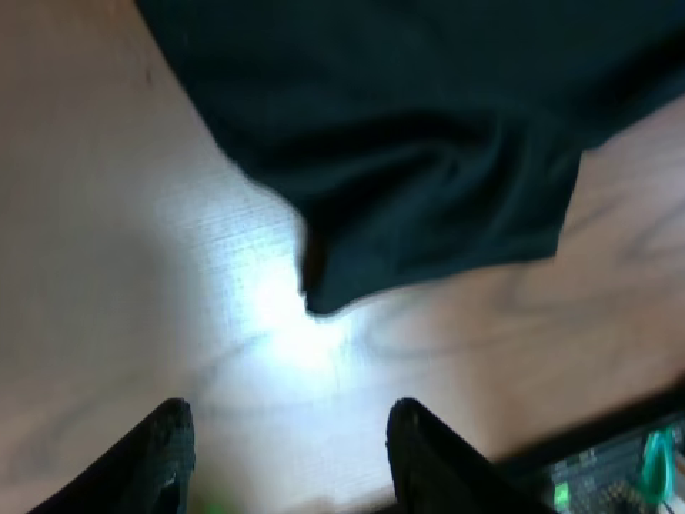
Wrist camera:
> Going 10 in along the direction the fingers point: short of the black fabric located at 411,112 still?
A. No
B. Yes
A
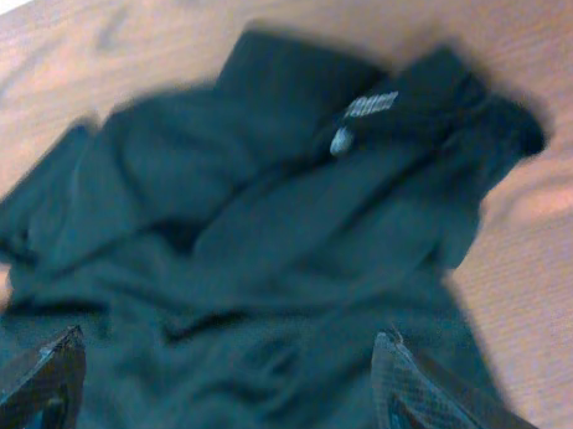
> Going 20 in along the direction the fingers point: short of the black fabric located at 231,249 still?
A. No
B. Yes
A
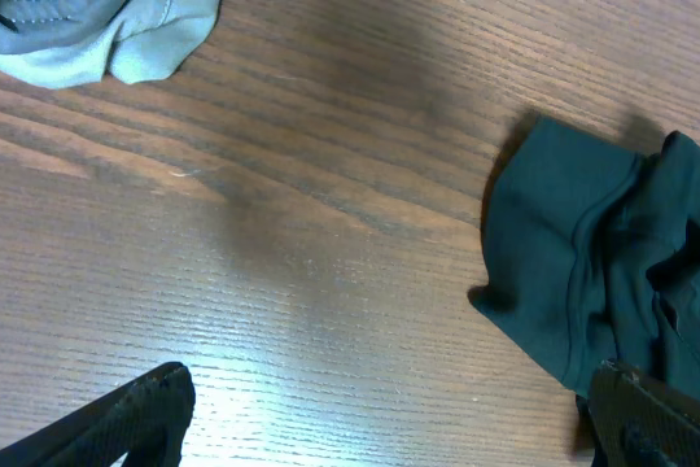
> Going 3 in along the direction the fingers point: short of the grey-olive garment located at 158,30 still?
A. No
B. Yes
B
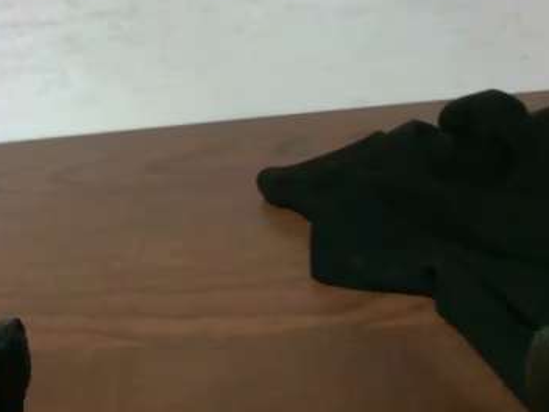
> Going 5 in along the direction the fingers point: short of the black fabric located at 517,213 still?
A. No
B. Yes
B
